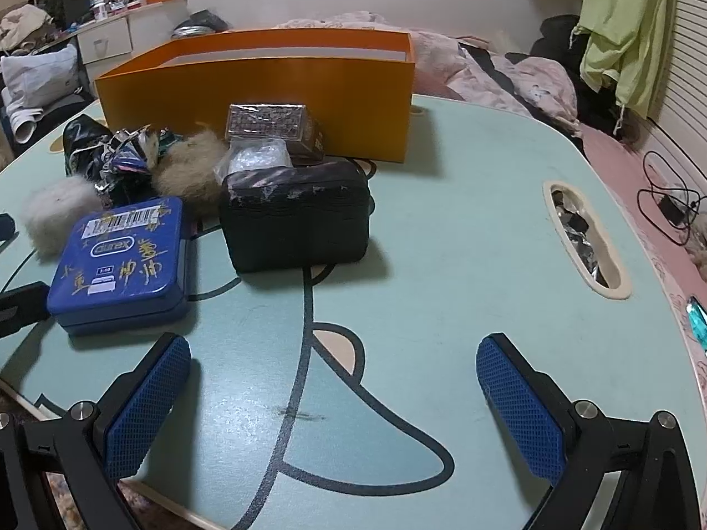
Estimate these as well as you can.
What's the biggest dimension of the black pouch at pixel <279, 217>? 5.8 cm
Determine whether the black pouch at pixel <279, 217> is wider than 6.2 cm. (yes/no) no
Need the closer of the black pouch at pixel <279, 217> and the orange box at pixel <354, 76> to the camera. the black pouch
